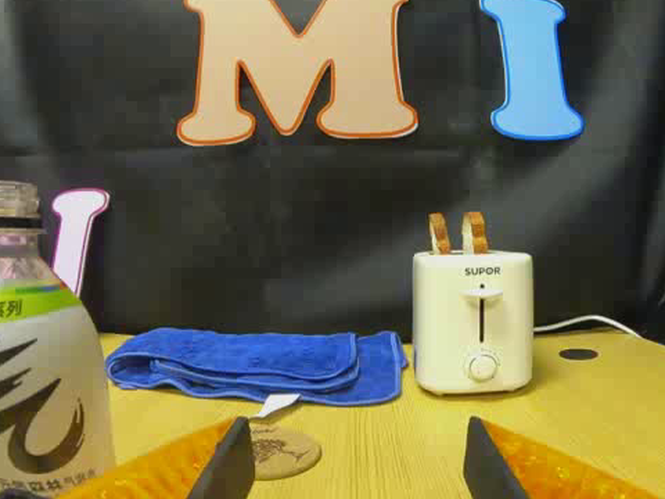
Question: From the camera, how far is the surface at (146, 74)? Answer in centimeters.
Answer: approx. 67.9 centimeters

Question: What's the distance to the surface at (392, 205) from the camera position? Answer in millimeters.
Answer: approx. 715 millimeters

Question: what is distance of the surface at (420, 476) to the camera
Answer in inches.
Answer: approx. 11.5 inches

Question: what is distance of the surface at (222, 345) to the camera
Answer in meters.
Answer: approx. 0.535 meters

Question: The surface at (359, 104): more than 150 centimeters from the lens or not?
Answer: no

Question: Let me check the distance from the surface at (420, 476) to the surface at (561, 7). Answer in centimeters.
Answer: approx. 91.0 centimeters

